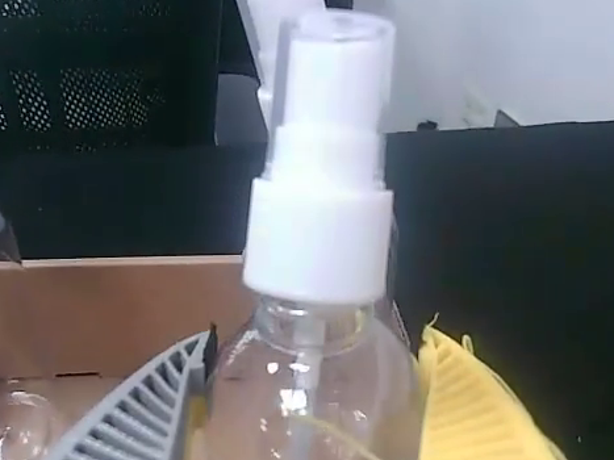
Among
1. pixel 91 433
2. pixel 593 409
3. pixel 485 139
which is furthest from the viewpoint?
pixel 485 139

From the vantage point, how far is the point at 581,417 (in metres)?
0.244

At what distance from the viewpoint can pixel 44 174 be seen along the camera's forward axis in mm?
401

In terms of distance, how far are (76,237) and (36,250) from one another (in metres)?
0.023

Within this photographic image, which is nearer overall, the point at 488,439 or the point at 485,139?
the point at 488,439

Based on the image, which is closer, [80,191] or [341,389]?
[341,389]

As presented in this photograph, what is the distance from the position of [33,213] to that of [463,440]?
328 mm

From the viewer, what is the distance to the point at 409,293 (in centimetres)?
31.2

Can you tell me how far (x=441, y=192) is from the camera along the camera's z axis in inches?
16.04

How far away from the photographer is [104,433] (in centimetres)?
9.0

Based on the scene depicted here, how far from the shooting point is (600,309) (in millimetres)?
306

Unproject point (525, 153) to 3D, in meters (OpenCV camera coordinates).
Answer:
(0.171, -0.060, 0.472)

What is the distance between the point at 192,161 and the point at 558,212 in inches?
9.88

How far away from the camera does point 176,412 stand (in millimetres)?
98

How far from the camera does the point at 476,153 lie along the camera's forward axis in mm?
469

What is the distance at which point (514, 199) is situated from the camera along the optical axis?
40.5 cm

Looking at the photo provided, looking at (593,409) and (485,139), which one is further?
(485,139)

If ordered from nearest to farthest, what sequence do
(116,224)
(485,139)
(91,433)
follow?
(91,433) → (116,224) → (485,139)

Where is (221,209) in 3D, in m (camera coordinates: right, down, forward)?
(-0.053, -0.013, 0.372)

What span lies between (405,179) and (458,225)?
6.7 cm

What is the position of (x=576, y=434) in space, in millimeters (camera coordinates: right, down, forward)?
(106, 80, 236)

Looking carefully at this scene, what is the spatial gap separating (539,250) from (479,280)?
0.177ft

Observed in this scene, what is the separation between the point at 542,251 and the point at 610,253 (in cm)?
4.0
